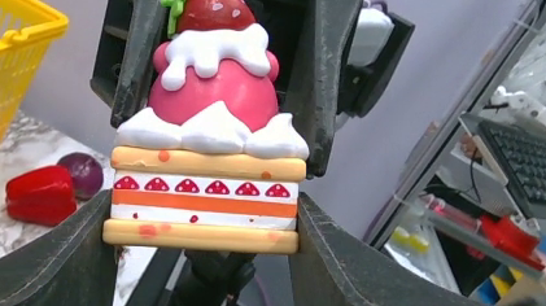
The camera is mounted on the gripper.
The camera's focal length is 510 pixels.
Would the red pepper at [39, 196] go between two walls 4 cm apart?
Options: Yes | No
No
